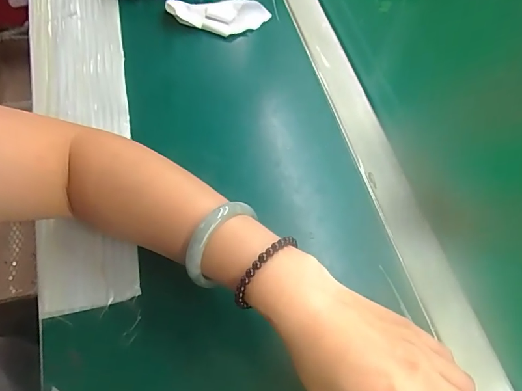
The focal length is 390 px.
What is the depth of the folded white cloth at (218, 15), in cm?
45.7
